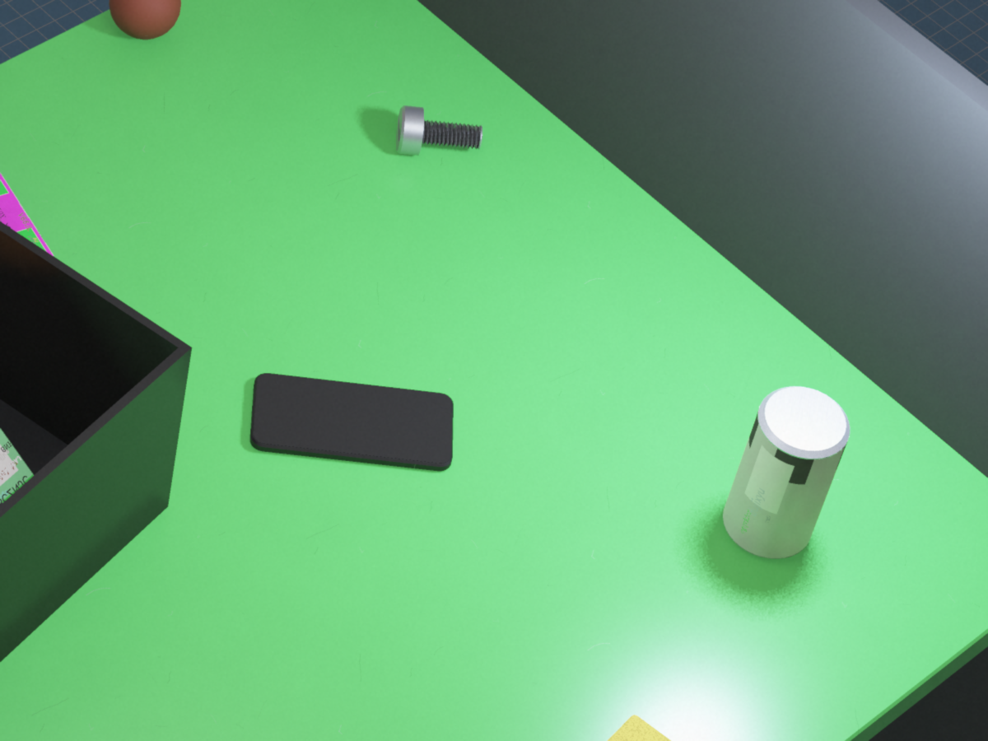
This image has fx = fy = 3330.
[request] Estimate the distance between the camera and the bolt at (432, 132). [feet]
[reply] roughly 8.5 ft
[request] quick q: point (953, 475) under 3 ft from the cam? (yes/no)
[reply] no
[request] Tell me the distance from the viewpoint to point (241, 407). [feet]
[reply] roughly 7.9 ft
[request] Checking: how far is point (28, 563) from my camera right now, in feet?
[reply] roughly 7.1 ft
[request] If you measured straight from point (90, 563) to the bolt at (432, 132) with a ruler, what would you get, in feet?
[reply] roughly 1.7 ft
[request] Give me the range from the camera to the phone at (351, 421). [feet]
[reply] roughly 7.9 ft
